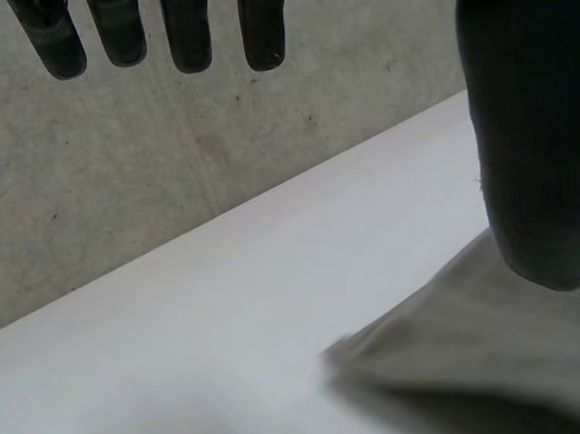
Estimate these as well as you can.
Query: Estimate depth: pixel 69,419.
Result: Roughly 13.4 inches from the viewpoint.
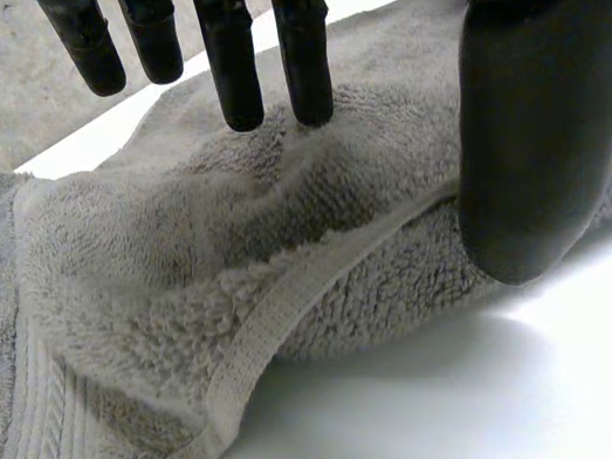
Query: Estimate depth: pixel 4,63.
Result: Roughly 22.0 inches from the viewpoint.
